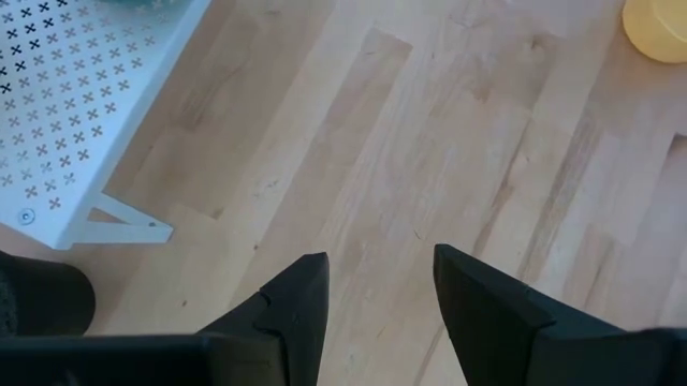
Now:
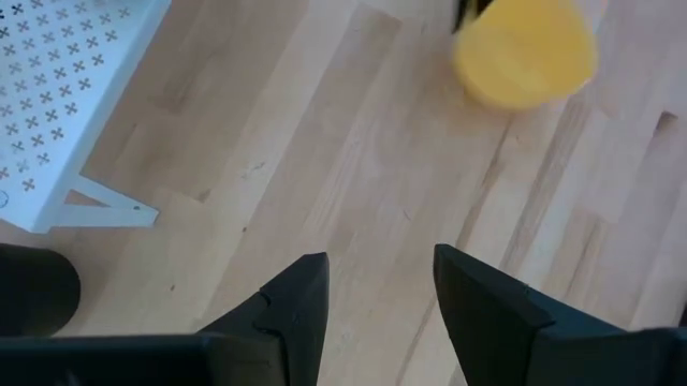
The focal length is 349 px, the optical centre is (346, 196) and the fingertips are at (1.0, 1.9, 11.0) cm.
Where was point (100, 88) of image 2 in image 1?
[124, 111]
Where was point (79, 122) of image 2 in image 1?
[105, 144]
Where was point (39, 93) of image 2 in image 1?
[68, 117]
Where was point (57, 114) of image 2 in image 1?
[84, 136]
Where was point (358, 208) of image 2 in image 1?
[367, 229]
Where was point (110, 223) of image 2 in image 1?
[126, 240]
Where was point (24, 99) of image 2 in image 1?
[54, 122]
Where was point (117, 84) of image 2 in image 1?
[140, 108]
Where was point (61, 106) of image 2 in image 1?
[88, 129]
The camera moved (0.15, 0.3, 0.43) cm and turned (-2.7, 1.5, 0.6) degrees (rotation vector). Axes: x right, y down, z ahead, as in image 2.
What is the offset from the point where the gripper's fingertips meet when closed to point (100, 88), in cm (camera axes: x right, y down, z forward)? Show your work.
In image 1: (124, 111)
Lens distortion: small
Without the rotation = (124, 111) rotated by (2.7, -1.5, -0.6) degrees = (107, 94)
Shift in x = 107 - 100 = 7 px, too small to triangulate
Depth ≈ 19.7 cm
Right of the camera ≈ -14.1 cm
Down from the camera ≈ -6.2 cm
From the fingertips = (right, down, depth) - fingertips = (-14.1, -6.2, 19.7) - (1.0, 1.9, 11.0) = (-15.1, -8.1, 8.7) cm
Between the fingers? no
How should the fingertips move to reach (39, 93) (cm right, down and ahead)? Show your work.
In image 1: (68, 117)
Lens distortion: small
Without the rotation = (68, 117) rotated by (2.7, -1.5, -0.6) degrees = (48, 101)
Shift in x = 48 - 39 = 9 px, too small to triangulate
Depth ≈ 19.5 cm
Right of the camera ≈ -17.4 cm
Down from the camera ≈ -5.8 cm
From the fingertips = (right, down, depth) - fingertips = (-17.4, -5.8, 19.5) - (1.0, 1.9, 11.0) = (-18.4, -7.7, 8.5) cm
Between the fingers? no
